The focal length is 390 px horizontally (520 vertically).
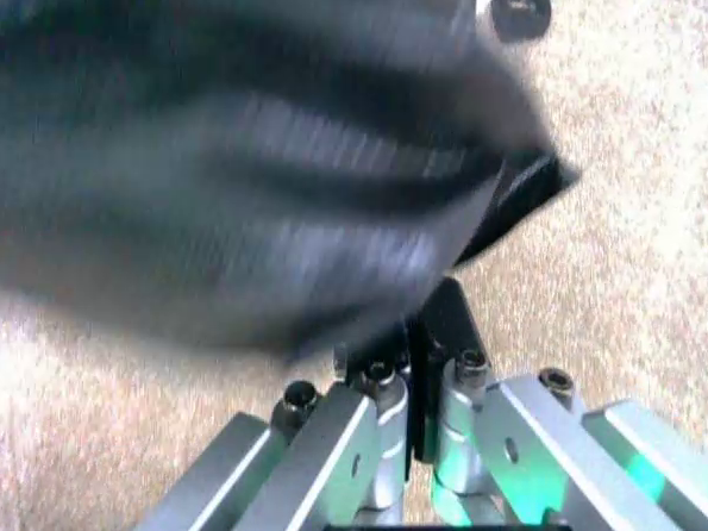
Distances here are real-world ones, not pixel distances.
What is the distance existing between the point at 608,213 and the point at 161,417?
1.424ft

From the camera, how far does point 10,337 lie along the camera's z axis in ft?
1.14

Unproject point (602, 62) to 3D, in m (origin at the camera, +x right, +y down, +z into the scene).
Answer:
(0.258, -0.158, 0.397)

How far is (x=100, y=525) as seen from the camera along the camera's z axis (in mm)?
320

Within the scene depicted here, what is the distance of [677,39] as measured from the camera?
40.1 centimetres

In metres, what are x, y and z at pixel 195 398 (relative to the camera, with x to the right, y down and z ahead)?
(-0.138, 0.086, 0.335)

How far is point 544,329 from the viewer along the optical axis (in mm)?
346

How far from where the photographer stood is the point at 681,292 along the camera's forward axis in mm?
352

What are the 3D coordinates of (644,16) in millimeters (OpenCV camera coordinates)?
(309, -199, 407)

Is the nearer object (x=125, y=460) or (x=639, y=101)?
(x=125, y=460)

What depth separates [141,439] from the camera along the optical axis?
330mm

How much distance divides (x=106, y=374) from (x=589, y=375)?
427 millimetres

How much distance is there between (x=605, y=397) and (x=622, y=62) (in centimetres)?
25.9

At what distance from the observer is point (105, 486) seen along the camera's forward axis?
0.33 meters

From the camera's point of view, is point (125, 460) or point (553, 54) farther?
point (553, 54)

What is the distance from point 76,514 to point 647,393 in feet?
1.63

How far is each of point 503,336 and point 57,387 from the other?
39.7 cm

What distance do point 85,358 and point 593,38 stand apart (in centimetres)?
55.0

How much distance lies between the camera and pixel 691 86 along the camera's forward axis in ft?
1.28

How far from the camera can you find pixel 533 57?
0.40 meters
